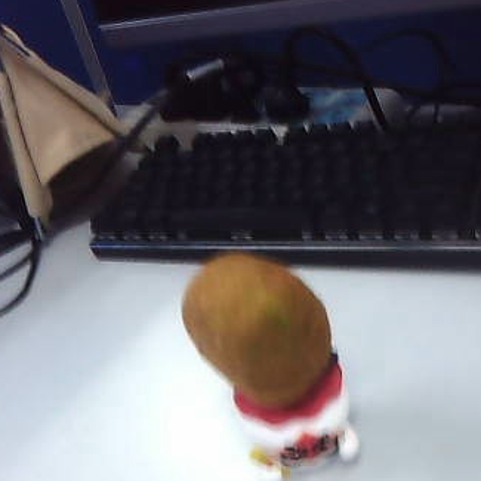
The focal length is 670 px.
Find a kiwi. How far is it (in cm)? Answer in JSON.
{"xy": [252, 317], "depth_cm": 24.9}
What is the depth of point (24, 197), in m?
0.55
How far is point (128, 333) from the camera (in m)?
0.45
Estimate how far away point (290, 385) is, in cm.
27.2
